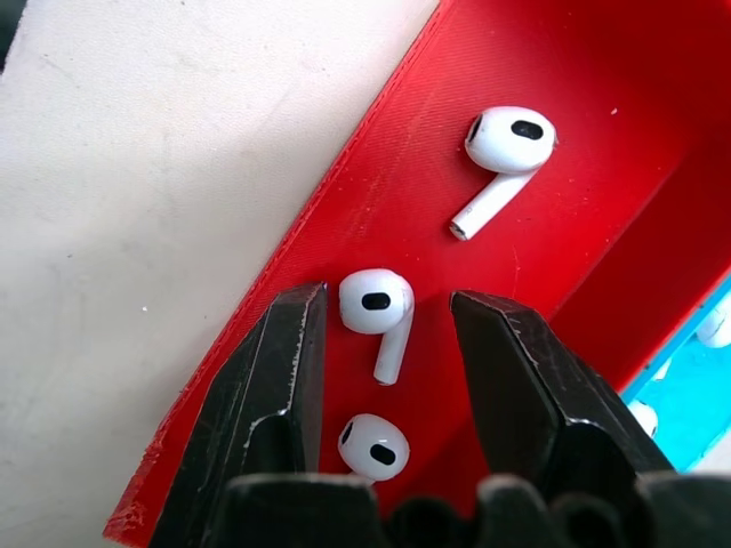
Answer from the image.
depth of the surface at column 343, row 204: 4.1 in
lens-to-surface at column 338, row 82 distance: 3.9 in
straight-line distance the surface at column 483, row 97 to the surface at column 343, row 204: 1.6 in
line length the surface at column 404, row 202 to the surface at column 38, row 304: 3.5 in
the surface at column 404, row 202 depth: 4.1 in
camera depth of the surface at column 38, row 304: 4.1 in
